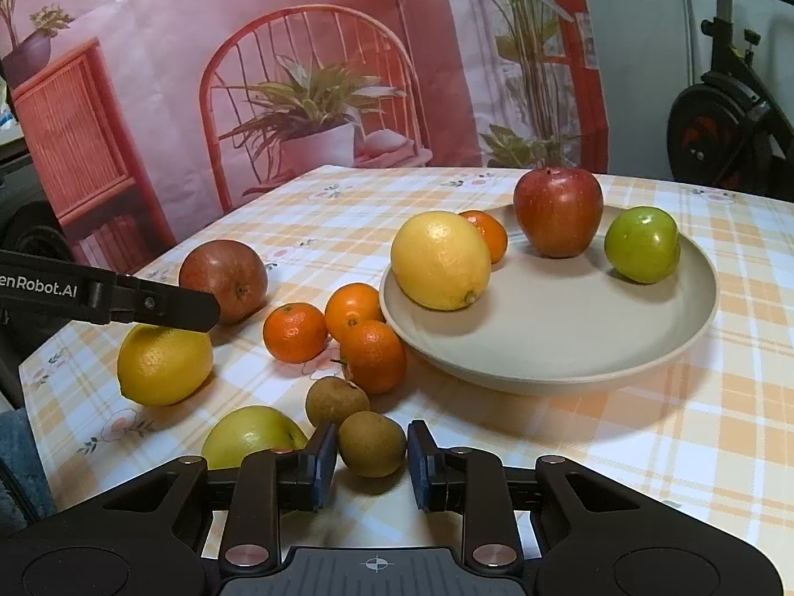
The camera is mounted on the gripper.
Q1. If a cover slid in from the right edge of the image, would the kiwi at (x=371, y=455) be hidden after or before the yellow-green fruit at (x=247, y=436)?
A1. before

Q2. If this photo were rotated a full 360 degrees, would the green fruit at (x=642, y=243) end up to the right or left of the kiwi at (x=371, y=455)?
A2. right

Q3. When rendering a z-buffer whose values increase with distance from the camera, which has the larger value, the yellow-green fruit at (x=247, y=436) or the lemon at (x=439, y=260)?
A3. the lemon

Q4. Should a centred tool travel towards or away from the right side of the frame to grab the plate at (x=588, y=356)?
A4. towards

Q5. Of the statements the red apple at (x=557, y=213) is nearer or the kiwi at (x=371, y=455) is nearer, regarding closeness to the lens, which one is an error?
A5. the red apple is nearer

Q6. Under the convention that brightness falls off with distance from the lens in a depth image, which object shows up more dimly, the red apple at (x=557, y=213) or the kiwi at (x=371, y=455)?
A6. the red apple

